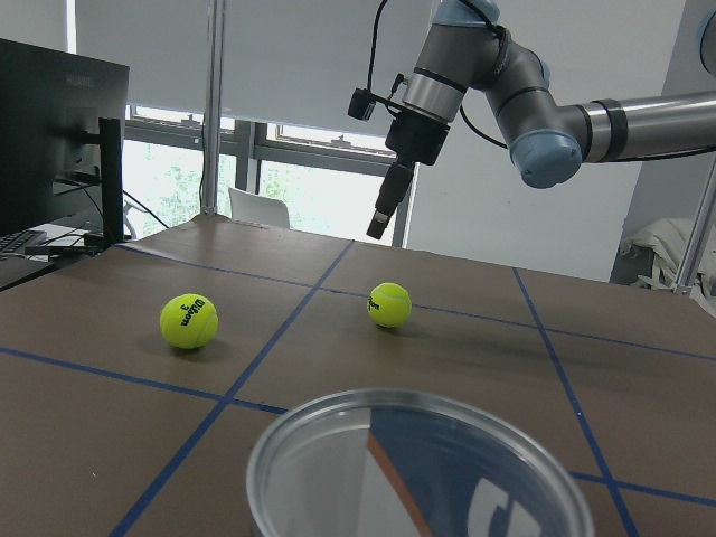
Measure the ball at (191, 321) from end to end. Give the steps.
Actual size: about 6.7 cm
Edges: (160, 321), (217, 321)
Size in pixels = 217 - 160 = 57 px
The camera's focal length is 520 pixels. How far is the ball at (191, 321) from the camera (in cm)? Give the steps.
Distance = focal length * actual size / size in pixels = 520 * 6.7 / 57 = 61.1 cm
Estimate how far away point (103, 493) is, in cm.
40.7
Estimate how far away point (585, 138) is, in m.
0.65
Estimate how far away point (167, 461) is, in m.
0.45
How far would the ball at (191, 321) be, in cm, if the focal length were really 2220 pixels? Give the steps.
Distance = focal length * actual size / size in pixels = 2220 * 6.7 / 57 = 260.9 cm
